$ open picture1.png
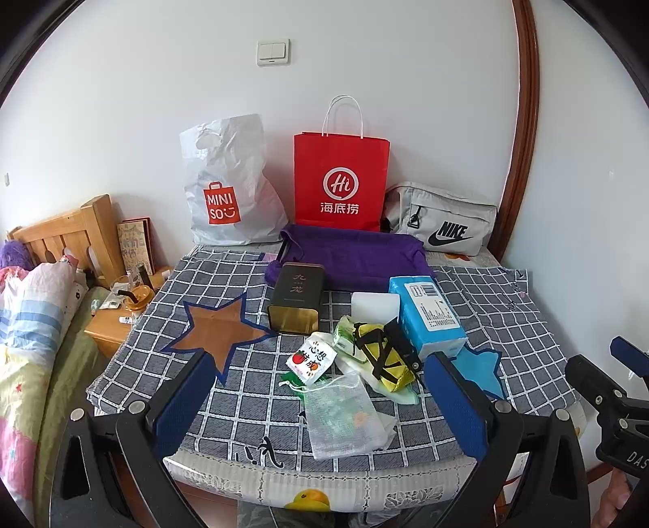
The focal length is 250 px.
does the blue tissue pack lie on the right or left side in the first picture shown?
Right
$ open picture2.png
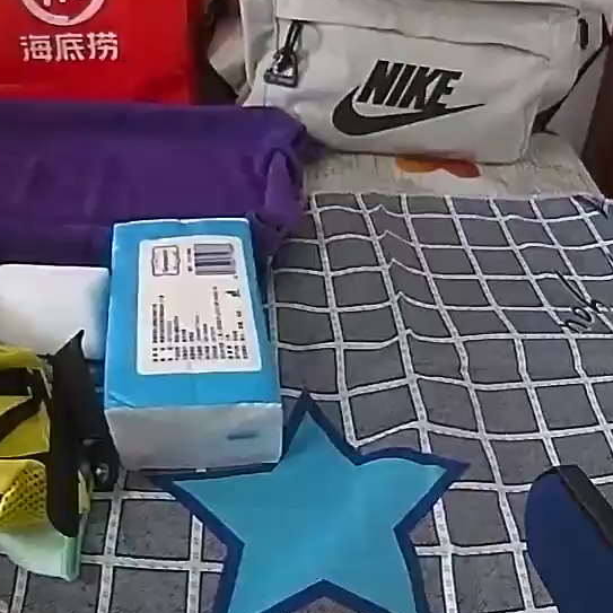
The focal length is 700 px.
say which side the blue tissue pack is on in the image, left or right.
Left
